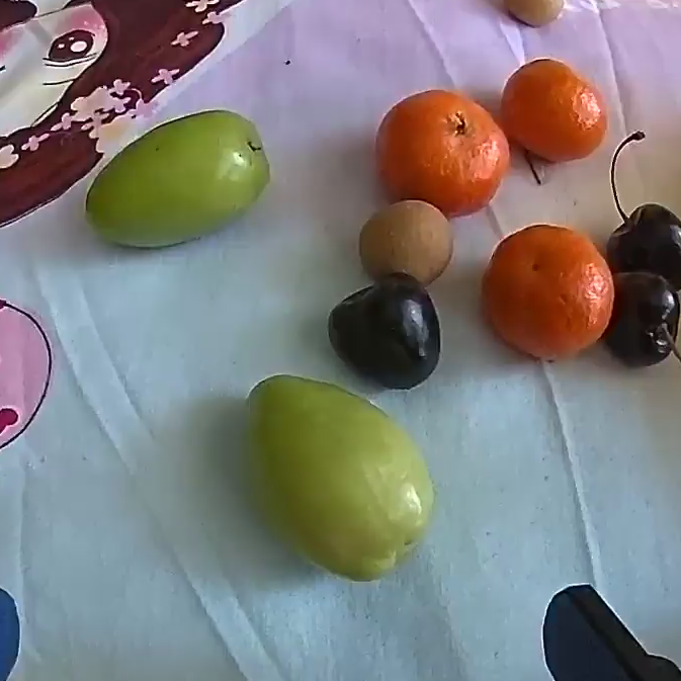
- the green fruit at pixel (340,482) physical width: 3.6cm
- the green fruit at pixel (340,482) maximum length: 5.2cm
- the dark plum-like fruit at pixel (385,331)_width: 2.7cm
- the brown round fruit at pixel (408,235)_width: 2.6cm
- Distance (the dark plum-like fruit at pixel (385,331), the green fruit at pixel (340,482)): 4.3cm
